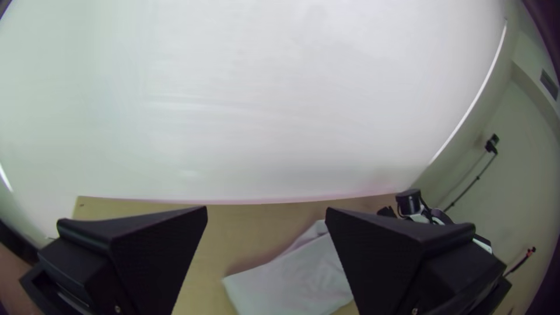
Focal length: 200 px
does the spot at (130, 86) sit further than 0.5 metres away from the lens no
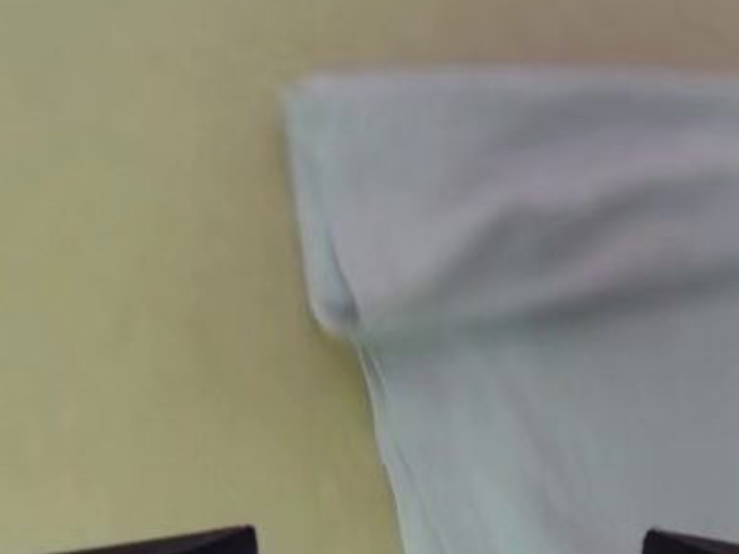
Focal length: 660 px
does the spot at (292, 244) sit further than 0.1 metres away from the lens yes
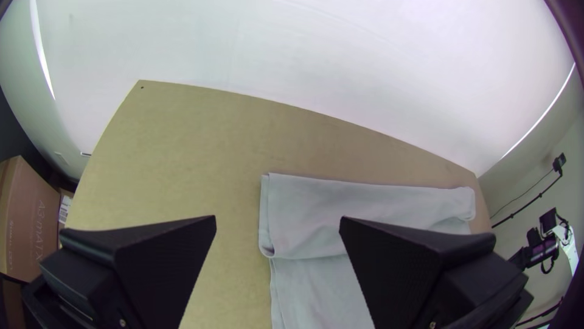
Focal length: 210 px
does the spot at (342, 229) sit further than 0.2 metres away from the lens no
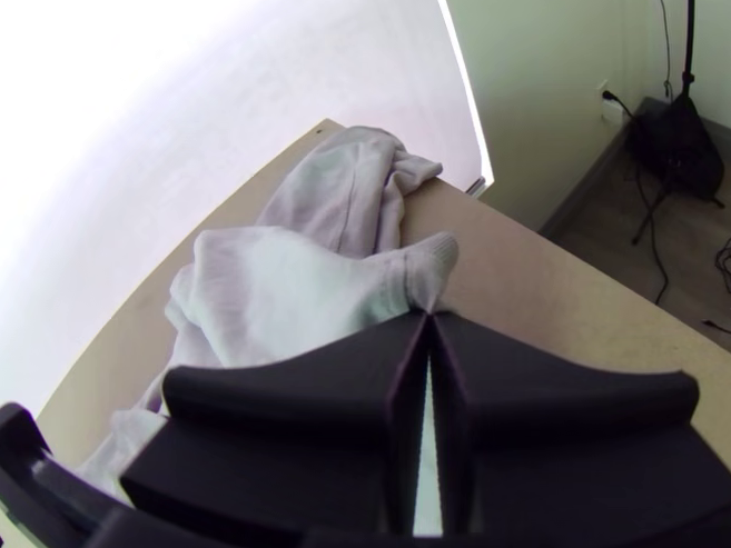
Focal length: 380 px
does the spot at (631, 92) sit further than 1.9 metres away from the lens no
